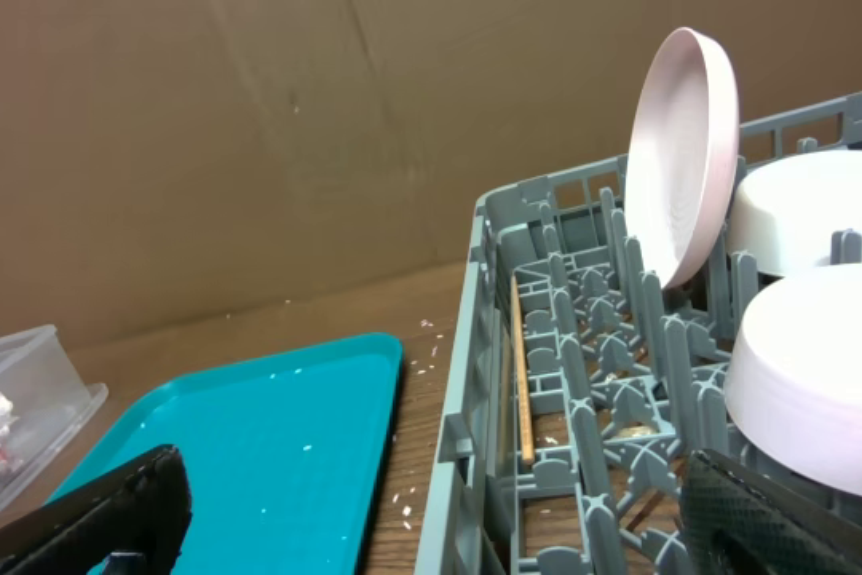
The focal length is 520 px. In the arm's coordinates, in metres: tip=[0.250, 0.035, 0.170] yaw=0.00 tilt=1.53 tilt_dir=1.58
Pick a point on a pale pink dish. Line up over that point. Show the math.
Pale pink dish: pixel (682, 152)
Going straight down, the gripper lands: below the picture
Offset right in the picture ≈ 0.177 m
Offset up in the picture ≈ 0.332 m
Picture right, in the arm's axes = (cos(yaw), sin(yaw)) = (cos(0.00), sin(0.00)) = (1.000, 0.000)
Picture up, in the arm's axes = (-sin(yaw), cos(yaw)) = (0.000, 1.000)
Move = offset right × picture right + offset up × picture up = 0.177 × (1.000, 0.000) + 0.332 × (0.000, 1.000) = (0.177, 0.332) m
Target = tip + move = (0.250, 0.035) + (0.177, 0.332) = (0.427, 0.367) m
Length of the move = √(0.177² + 0.332²) = 0.376 m
Lined up already (within 0.02 m)? 0.376 ≥ 0.02, so no
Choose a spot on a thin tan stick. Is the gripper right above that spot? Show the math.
Thin tan stick: pixel (521, 376)
Going straight down, the gripper lands: below the picture
Offset right in the picture ≈ 0.014 m
Offset up in the picture ≈ 0.232 m
Picture right, in the arm's axes = (cos(yaw), sin(yaw)) = (cos(0.00), sin(0.00)) = (1.000, 0.000)
Picture up, in the arm's axes = (-sin(yaw), cos(yaw)) = (0.000, 1.000)
Move = offset right × picture right + offset up × picture up = 0.014 × (1.000, 0.000) + 0.232 × (0.000, 1.000) = (0.014, 0.232) m
Target = tip + move = (0.250, 0.035) + (0.014, 0.232) = (0.264, 0.267) m
Length of the move = √(0.014² + 0.232²) = 0.232 m
Lined up (within 0.02 m)? 0.232 ≥ 0.02, so no
